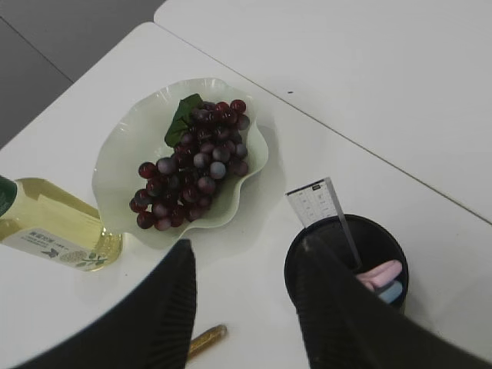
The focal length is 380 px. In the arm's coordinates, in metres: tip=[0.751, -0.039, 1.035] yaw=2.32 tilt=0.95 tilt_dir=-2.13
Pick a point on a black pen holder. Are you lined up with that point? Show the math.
Black pen holder: pixel (388, 234)
Going straight down, the gripper lands at: (336, 322)
Gap right in the image: about 0.053 m
Gap up in the image: about 0.046 m
Image right, in the arm's axes = (cos(yaw), sin(yaw)) = (cos(2.32), sin(2.32)) = (-0.681, 0.732)
Image up, in the arm's axes = (-sin(yaw), cos(yaw)) = (-0.732, -0.681)
Move = gap right * image right + gap up * image up = 0.053 * (-0.681, 0.732) + 0.046 * (-0.732, -0.681) = (-0.070, 0.007) m
Goal = tip + move = (0.751, -0.039) + (-0.070, 0.007) = (0.681, -0.032) m
Distance to move = sqrt((-0.070)^2 + 0.007^2) = 0.070 m
Lined up (within 0.02 m)? 0.070 >= 0.02, so no
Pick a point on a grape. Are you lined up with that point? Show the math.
Grape: pixel (193, 164)
Going straight down, the gripper lands at: (336, 322)
Gap right in the image: about -0.129 m
Gap up in the image: about 0.161 m
Image right, in the arm's axes = (cos(yaw), sin(yaw)) = (cos(2.32), sin(2.32)) = (-0.681, 0.732)
Image up, in the arm's axes = (-sin(yaw), cos(yaw)) = (-0.732, -0.681)
Move = gap right * image right + gap up * image up = -0.129 * (-0.681, 0.732) + 0.161 * (-0.732, -0.681) = (-0.030, -0.204) m
Goal = tip + move = (0.751, -0.039) + (-0.030, -0.204) = (0.721, -0.243) m
Distance to move = sqrt((-0.030)^2 + (-0.204)^2) = 0.206 m
Lined up (within 0.02 m)? 0.206 >= 0.02, so no
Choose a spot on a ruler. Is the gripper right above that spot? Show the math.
Ruler: pixel (319, 201)
Going straight down, the gripper lands at: (336, 322)
Gap right in the image: about 0.011 m (measured parallel to the ground, though from here the point appears left of the landing spot)
Gap up in the image: about 0.065 m
Image right, in the arm's axes = (cos(yaw), sin(yaw)) = (cos(2.32), sin(2.32)) = (-0.681, 0.732)
Image up, in the arm's axes = (-sin(yaw), cos(yaw)) = (-0.732, -0.681)
Move = gap right * image right + gap up * image up = 0.011 * (-0.681, 0.732) + 0.065 * (-0.732, -0.681) = (-0.055, -0.036) m
Goal = tip + move = (0.751, -0.039) + (-0.055, -0.036) = (0.696, -0.075) m
Distance to move = sqrt((-0.055)^2 + (-0.036)^2) = 0.066 m
Lined up (within 0.02 m)? 0.066 >= 0.02, so no
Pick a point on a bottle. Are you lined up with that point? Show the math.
Bottle: pixel (54, 226)
Going straight down, the gripper lands at: (336, 322)
Gap right in the image: about -0.253 m
Gap up in the image: about 0.092 m
Image right, in the arm's axes = (cos(yaw), sin(yaw)) = (cos(2.32), sin(2.32)) = (-0.681, 0.732)
Image up, in the arm's axes = (-sin(yaw), cos(yaw)) = (-0.732, -0.681)
Move = gap right * image right + gap up * image up = -0.253 * (-0.681, 0.732) + 0.092 * (-0.732, -0.681) = (0.105, -0.248) m
Goal = tip + move = (0.751, -0.039) + (0.105, -0.248) = (0.856, -0.287) m
Distance to move = sqrt(0.105^2 + (-0.248)^2) = 0.269 m
Lined up (within 0.02 m)? 0.269 >= 0.02, so no
